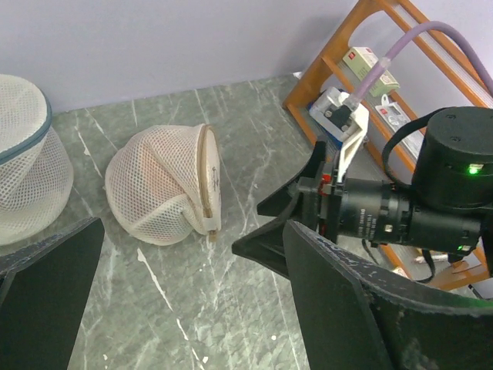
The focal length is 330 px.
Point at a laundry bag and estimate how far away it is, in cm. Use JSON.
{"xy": [166, 183], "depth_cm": 44.4}
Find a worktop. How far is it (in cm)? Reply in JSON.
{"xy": [188, 308], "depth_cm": 46.5}
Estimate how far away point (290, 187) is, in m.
0.39
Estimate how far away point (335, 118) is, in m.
0.27
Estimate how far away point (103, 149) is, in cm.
55.4
